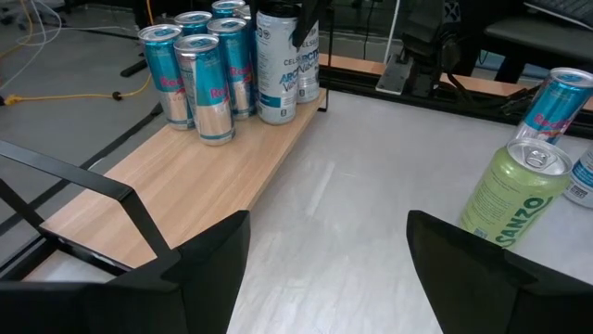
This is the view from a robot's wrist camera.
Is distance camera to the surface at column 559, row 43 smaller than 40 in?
Yes

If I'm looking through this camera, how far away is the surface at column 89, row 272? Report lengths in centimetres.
32.3 cm

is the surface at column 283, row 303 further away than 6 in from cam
Yes

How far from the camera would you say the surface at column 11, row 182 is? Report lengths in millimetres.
1639 mm

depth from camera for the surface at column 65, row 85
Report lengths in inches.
96.6 in

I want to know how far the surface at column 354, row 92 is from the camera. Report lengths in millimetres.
604 mm

